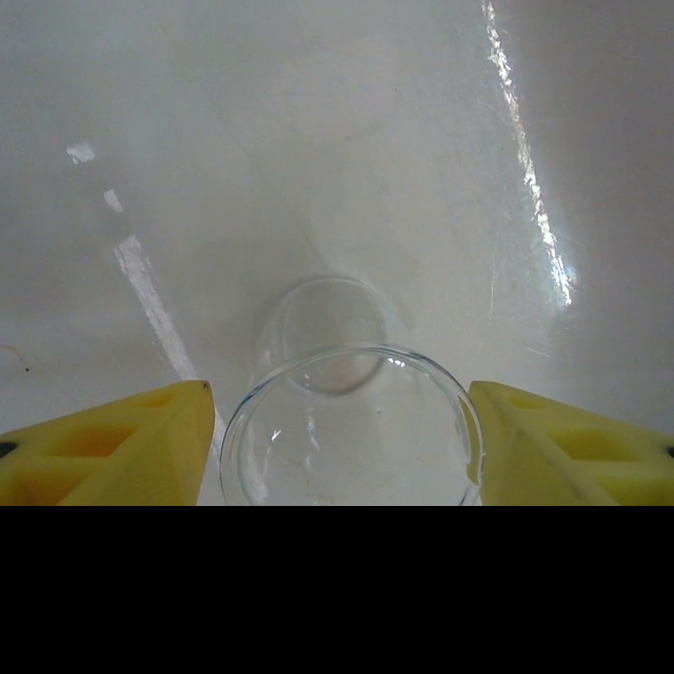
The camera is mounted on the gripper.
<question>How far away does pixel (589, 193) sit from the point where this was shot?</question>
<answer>It's 13.3 cm away.</answer>
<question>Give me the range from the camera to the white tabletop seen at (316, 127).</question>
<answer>That's 12.2 cm.</answer>
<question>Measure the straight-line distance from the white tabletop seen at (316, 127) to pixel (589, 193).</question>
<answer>About 9.0 cm apart.</answer>
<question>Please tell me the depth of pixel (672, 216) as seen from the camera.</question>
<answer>Depth: 13.7 cm.</answer>
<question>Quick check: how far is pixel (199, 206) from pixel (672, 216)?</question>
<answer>approx 15.3 cm</answer>
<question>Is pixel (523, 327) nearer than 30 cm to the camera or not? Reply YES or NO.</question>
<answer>YES.</answer>
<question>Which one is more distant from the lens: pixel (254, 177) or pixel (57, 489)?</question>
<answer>Pixel (254, 177) is deeper.</answer>
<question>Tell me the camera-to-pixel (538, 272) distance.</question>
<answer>I'd say 13.6 cm.</answer>
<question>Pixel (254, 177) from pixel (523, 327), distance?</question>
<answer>Just about 10.1 cm.</answer>
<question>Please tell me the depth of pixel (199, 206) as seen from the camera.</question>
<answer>I'd estimate 12.3 cm.</answer>
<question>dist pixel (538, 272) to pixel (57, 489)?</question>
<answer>That's roughly 13.5 cm.</answer>
